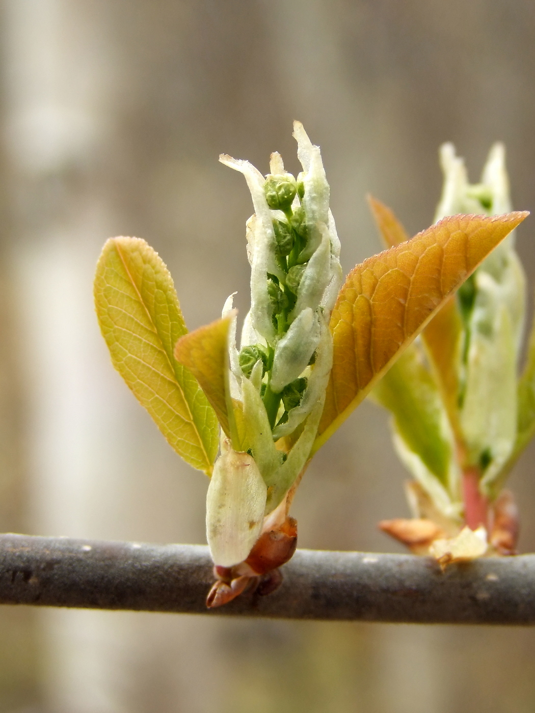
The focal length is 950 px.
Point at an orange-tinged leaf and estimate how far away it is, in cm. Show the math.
Location: (399, 304)
Edge pixels: (313, 449), (476, 216)
Span in the image = sqrt((476 - 313)^2 + (449 - 216)^2) = 284 px
Real span ≈ 1.7 cm
Distance from the camera = focal length * real span / span in the image = 950 * 1.7 / 284 = 5.7 cm
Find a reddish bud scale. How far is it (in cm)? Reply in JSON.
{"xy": [256, 566], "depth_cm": 5.7}
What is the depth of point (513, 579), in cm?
6.7
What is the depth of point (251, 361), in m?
0.054
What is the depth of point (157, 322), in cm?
5.9
